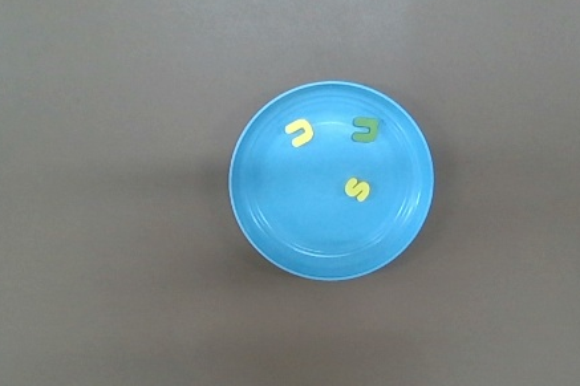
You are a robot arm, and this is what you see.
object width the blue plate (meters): 0.197
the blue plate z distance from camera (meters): 0.512
